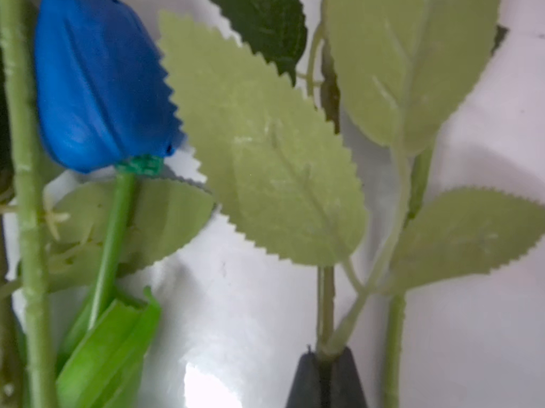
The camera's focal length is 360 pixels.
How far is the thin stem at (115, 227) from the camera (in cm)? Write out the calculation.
Physical size: about 4.0 cm
Edges: (94, 326), (128, 171)
Size in the image = sqrt((128 - 94)^2 + (326 - 171)^2) = 159 px
Depth = focal length * physical size / size in the image = 360 * 4.0 / 159 = 9.1 cm
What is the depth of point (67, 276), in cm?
10.1
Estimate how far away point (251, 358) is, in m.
0.105
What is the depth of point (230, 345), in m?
0.105
